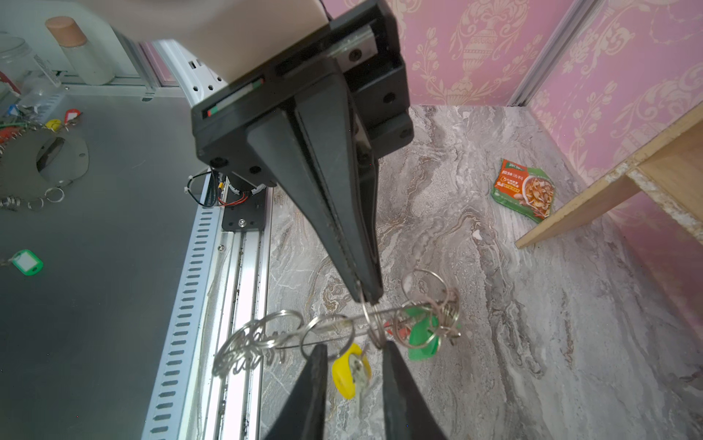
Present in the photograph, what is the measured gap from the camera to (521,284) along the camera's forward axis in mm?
435

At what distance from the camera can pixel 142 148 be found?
50.4 cm

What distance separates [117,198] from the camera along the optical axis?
440mm

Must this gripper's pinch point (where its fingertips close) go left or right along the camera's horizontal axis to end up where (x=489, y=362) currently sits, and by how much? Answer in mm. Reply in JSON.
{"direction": "right", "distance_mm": 203}

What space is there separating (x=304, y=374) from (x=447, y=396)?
0.35m

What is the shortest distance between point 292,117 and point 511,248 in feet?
1.66

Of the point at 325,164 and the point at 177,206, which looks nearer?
the point at 325,164

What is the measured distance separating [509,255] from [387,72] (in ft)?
1.53

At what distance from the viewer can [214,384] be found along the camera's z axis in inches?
12.64

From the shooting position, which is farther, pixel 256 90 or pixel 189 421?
pixel 189 421

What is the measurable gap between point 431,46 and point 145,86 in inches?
28.16

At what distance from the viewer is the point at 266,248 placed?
0.42 meters

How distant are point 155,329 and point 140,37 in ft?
1.34

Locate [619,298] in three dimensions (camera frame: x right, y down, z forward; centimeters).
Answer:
(47.7, 14.2, 44.1)

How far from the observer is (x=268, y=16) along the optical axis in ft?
0.28

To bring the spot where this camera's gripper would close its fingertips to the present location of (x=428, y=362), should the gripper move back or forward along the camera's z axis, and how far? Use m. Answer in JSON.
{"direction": "forward", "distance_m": 0.264}

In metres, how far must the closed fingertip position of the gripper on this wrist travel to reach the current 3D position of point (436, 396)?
0.33

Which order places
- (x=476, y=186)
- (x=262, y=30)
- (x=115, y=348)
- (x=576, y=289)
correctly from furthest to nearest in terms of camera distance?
(x=476, y=186), (x=576, y=289), (x=115, y=348), (x=262, y=30)

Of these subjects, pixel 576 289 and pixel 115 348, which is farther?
pixel 576 289

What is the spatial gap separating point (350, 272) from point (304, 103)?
2.51 inches

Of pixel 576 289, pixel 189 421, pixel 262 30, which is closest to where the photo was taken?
pixel 262 30

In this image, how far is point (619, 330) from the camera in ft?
1.35

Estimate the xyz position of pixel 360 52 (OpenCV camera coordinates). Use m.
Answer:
(0.003, -0.065, 0.106)

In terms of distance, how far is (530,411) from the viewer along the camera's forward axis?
1.117 ft

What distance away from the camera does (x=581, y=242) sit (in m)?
0.50

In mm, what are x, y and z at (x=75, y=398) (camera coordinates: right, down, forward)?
(-336, 208, 299)

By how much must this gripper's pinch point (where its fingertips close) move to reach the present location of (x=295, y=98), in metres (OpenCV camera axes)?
(-0.022, -0.093, 0.002)
